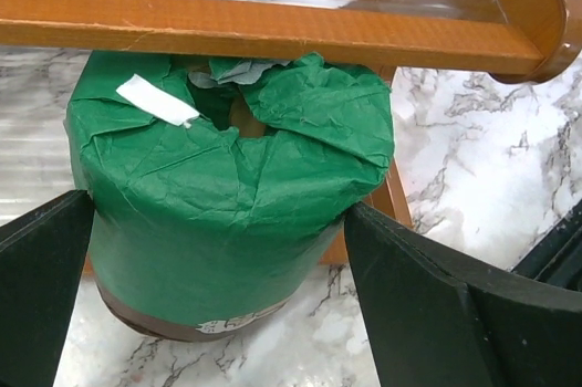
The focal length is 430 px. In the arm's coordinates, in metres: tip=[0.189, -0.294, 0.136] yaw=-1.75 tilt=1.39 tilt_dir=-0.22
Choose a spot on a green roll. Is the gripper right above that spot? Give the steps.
Green roll: at (216, 220)
Where the gripper would land: (214, 213)
Error right in the picture ≈ -0.003 m
Error up in the picture ≈ -0.012 m
Picture right, in the arm's axes = (cos(yaw), sin(yaw)) = (cos(-1.75), sin(-1.75)) = (-0.178, -0.984)
Picture up, in the arm's axes = (-sin(yaw), cos(yaw)) = (0.984, -0.178)
Move = error right · picture right + error up · picture up = -0.003 · (-0.178, -0.984) + (-0.012) · (0.984, -0.178) = (-0.011, 0.005) m
Target = tip + move = (0.189, -0.294) + (-0.011, 0.005) = (0.178, -0.289) m
Length of the move = √((-0.011)² + 0.005²) = 0.012 m
Lined up (within 0.02 m)? 0.012 < 0.02, so yes
